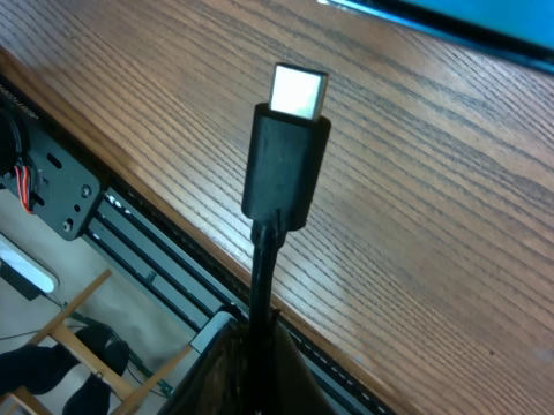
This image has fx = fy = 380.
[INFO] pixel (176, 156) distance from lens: 28.7 centimetres
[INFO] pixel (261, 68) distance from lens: 25.1 centimetres
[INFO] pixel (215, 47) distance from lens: 25.6 centimetres
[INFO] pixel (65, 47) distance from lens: 28.7 centimetres
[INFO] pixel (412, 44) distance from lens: 22.4 centimetres
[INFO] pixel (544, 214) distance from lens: 23.0 centimetres
